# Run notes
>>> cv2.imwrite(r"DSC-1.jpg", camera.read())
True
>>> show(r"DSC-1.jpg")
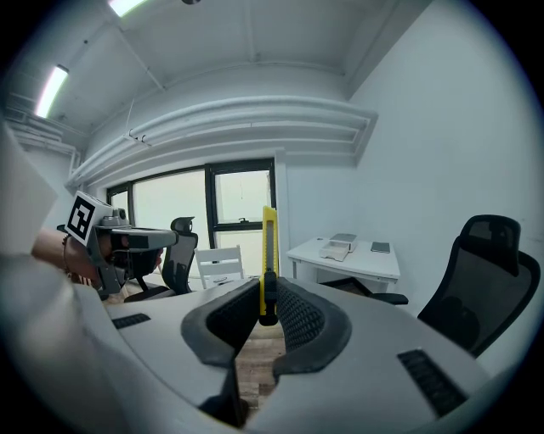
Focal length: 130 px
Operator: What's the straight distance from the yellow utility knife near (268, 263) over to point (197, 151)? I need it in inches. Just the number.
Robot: 68.6
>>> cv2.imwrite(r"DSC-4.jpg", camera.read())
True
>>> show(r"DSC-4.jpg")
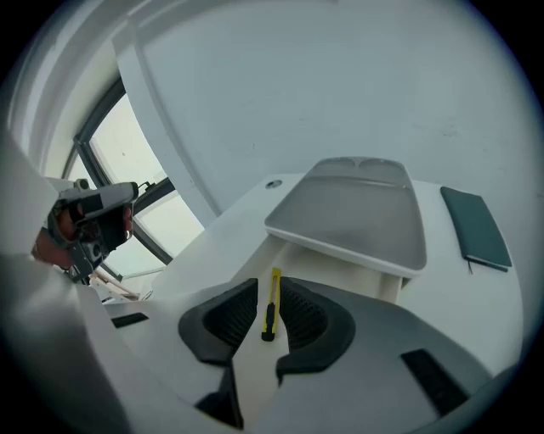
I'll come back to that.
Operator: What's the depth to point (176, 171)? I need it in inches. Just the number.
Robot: 18.5
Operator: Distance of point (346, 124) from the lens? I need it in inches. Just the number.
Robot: 18.8
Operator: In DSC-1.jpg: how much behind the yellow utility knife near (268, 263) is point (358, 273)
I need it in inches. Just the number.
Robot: 21.2
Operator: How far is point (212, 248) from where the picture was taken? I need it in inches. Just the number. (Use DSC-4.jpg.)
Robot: 12.5
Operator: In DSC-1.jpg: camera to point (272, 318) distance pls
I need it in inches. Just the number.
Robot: 3.8
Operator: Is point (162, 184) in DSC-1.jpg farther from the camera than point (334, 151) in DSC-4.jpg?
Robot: Yes
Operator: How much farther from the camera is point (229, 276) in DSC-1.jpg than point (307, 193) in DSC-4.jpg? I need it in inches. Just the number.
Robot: 38.4
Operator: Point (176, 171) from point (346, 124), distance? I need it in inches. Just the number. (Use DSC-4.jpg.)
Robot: 31.6
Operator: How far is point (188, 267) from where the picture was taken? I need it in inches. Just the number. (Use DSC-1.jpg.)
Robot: 35.2
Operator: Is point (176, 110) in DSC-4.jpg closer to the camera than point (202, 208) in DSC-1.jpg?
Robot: Yes
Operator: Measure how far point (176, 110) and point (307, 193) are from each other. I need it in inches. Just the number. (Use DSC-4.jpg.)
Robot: 23.8
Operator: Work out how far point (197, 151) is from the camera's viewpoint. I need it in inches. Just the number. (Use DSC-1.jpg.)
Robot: 53.3
